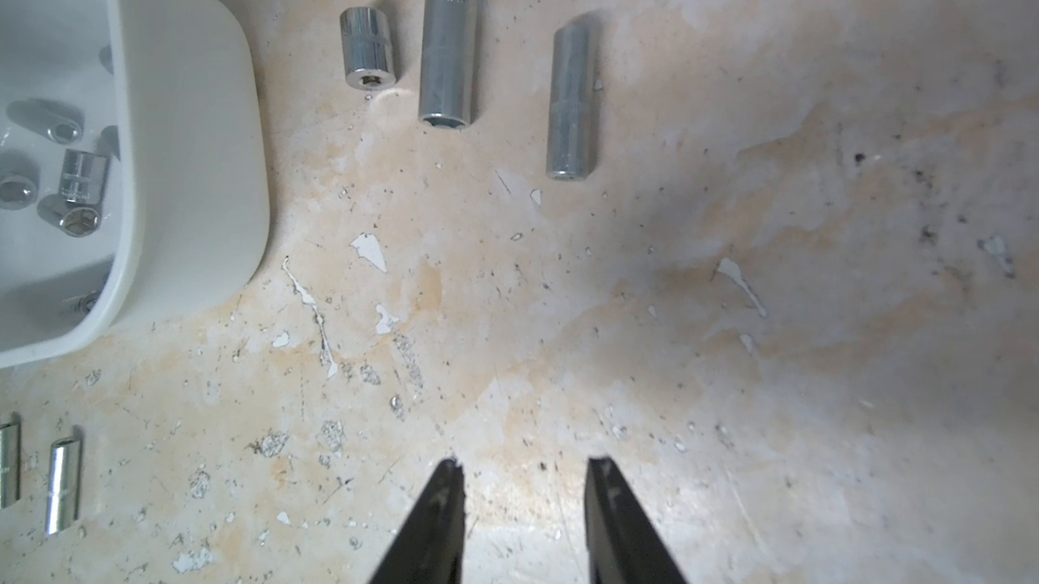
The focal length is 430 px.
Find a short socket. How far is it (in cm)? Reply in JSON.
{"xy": [364, 21], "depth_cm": 16.9}
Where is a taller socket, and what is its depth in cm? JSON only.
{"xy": [449, 32], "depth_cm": 15.7}
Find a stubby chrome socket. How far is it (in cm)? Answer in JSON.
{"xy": [67, 448], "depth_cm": 24.7}
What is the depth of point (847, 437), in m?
0.129
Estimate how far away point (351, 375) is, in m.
0.188
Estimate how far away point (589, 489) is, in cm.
8.5
